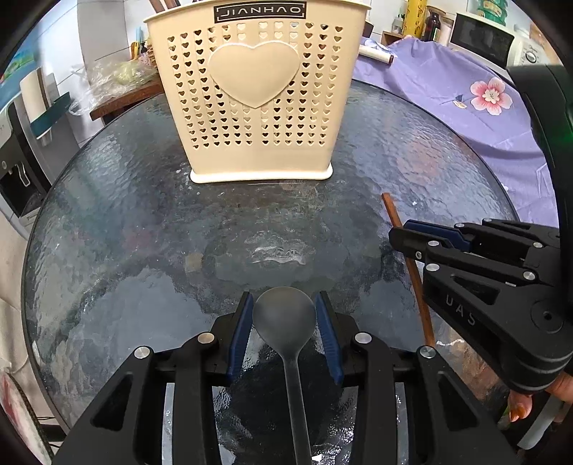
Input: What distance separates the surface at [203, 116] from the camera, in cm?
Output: About 13.3 cm.
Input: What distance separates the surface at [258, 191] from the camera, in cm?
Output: About 18.4 cm.
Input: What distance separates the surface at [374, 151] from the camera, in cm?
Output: About 23.1 cm.
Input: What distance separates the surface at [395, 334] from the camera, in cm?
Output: About 12.1 cm.
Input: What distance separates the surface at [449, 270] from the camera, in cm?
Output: About 7.8 cm.
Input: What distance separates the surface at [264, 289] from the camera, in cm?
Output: About 13.7 cm.
